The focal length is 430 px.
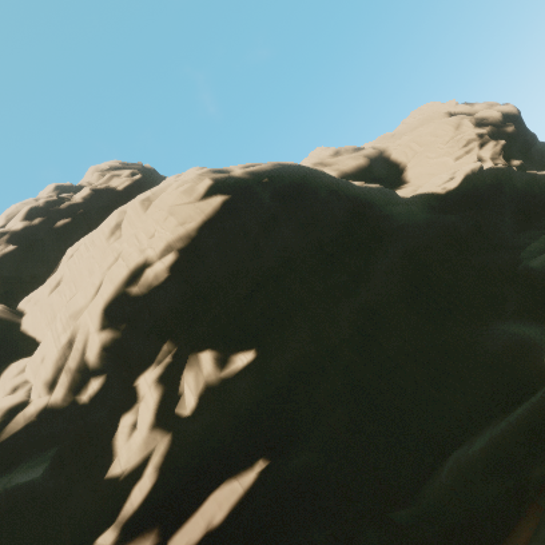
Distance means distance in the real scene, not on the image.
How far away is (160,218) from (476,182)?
38497 mm

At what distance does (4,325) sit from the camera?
40.4 meters

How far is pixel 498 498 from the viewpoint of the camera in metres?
28.6

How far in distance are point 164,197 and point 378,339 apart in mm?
21886

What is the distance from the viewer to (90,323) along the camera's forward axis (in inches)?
1222

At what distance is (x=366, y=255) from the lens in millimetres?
37559

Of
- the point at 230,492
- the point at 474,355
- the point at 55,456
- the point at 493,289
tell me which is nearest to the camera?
the point at 230,492

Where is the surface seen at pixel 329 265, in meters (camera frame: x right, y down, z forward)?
(4.70, -0.87, 36.20)

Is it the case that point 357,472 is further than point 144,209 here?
No

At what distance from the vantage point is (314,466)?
94.2ft

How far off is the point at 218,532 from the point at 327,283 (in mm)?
18575

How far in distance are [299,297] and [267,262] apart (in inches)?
179

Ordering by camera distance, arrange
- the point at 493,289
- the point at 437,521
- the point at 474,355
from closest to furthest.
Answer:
the point at 437,521 → the point at 474,355 → the point at 493,289

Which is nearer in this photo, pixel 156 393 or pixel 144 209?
pixel 156 393

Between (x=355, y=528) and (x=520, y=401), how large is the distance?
42.4 ft

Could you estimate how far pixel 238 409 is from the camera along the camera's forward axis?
29.1m

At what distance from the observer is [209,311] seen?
31.2 meters

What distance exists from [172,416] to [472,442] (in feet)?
63.3

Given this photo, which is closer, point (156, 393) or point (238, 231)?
point (156, 393)

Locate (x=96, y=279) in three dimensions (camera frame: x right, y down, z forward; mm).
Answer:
(-13883, 347, 33856)

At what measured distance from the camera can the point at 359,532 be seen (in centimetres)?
2649

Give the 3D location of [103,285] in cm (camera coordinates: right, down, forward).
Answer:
(-1254, 72, 3185)

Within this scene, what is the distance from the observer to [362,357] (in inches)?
1249
